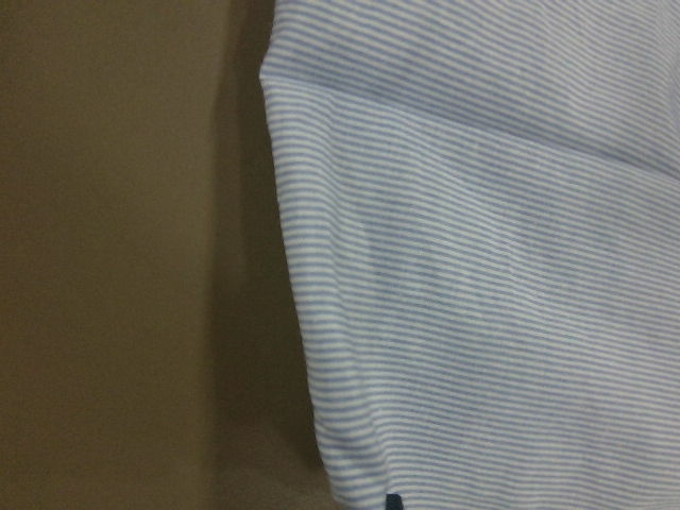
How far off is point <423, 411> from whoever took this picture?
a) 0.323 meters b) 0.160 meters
b
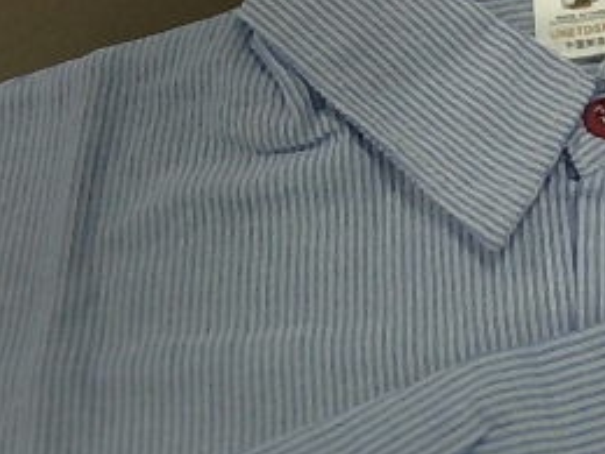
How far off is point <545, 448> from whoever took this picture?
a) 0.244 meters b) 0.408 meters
a
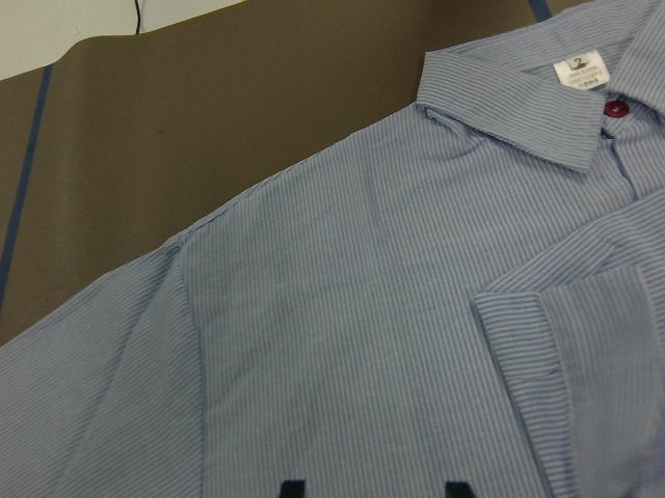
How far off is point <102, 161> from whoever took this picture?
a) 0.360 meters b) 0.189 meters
a
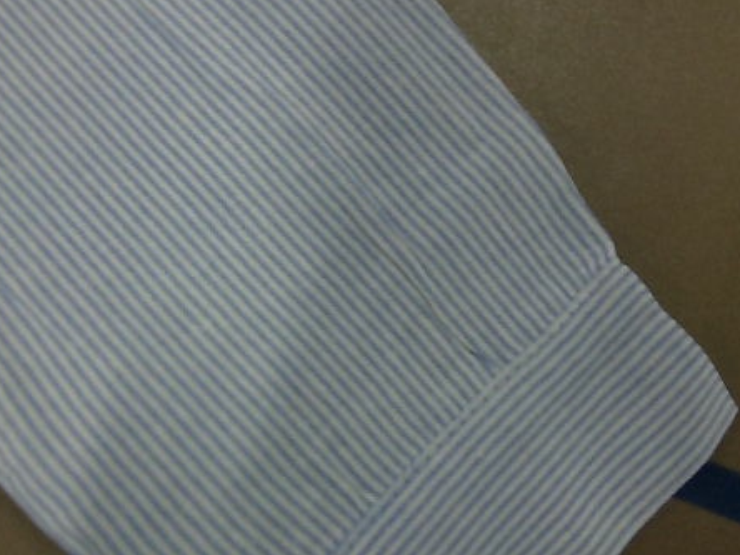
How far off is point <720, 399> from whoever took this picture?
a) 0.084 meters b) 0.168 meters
b
